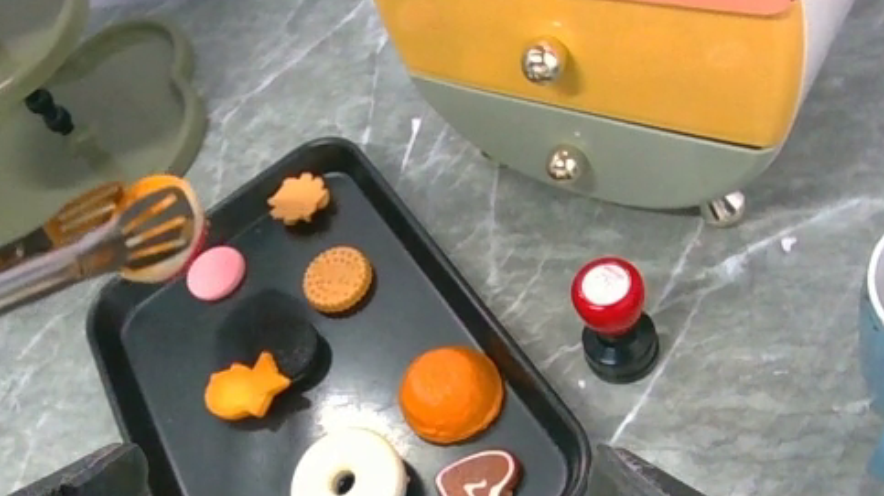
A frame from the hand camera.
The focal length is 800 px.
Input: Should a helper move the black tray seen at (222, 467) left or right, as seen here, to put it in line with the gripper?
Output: right
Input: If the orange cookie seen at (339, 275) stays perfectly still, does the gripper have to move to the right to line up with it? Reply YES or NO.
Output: NO
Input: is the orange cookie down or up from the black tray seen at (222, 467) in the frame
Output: up
